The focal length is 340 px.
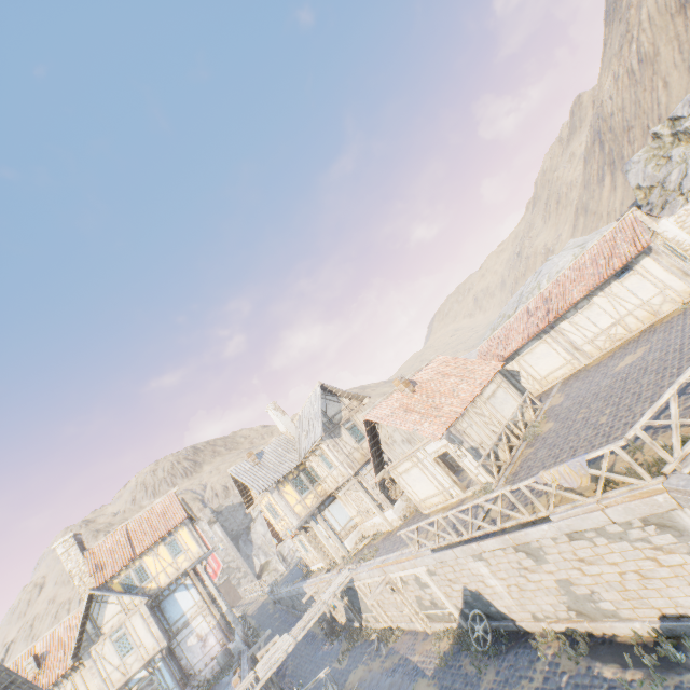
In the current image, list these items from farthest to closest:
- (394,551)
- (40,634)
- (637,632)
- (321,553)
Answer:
1. (40,634)
2. (321,553)
3. (394,551)
4. (637,632)

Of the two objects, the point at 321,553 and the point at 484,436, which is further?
the point at 321,553

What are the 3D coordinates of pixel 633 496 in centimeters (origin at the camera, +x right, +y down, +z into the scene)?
(645, 339, 771)

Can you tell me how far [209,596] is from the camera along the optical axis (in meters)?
27.9

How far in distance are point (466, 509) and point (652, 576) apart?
718cm

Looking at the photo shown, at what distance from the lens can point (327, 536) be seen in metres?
25.4

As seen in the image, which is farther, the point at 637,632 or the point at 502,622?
the point at 502,622

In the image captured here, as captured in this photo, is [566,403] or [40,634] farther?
[40,634]

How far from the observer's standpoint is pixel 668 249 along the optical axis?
16.2m

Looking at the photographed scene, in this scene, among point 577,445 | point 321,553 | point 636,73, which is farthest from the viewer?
point 636,73

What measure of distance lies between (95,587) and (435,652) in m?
23.5

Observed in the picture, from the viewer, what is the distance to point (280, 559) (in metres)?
57.2

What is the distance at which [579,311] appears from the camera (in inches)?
719

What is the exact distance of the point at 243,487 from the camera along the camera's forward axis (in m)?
25.8

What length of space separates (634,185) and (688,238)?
9729 millimetres

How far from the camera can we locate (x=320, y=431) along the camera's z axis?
70.6 feet

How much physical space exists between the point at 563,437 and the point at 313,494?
16.8 m

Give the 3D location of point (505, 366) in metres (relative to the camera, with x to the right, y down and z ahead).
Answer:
(10.36, 1.36, 22.33)

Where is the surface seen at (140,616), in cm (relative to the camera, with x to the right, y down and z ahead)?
(-1396, 1853, 2358)

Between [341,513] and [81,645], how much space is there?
18696 millimetres

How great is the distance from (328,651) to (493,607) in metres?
16.0

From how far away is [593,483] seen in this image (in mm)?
9398

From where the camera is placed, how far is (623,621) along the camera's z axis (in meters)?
9.06
